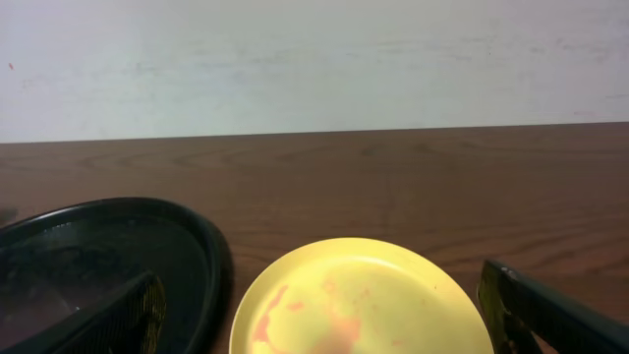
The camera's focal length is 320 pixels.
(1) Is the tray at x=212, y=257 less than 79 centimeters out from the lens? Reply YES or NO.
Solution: YES
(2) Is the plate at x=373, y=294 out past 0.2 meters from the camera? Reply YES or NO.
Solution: YES
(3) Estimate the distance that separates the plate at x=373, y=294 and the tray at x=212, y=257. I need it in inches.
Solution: 6.5 inches
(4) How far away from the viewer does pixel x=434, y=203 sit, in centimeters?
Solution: 40.0 centimeters
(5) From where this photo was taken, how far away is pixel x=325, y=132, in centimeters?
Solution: 62.0 centimeters
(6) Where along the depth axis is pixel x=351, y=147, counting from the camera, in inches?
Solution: 22.0 inches
